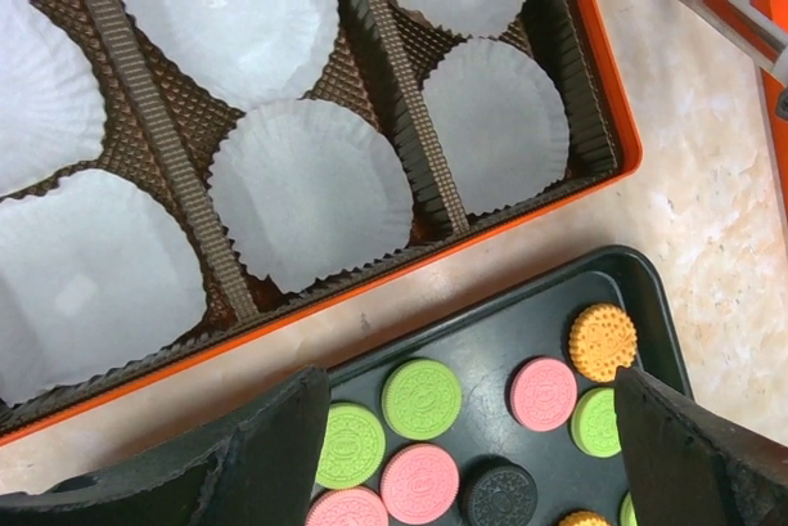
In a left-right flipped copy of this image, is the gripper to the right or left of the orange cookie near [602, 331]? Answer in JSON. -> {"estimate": "right"}
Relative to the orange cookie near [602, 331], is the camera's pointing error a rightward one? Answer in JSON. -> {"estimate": "no"}
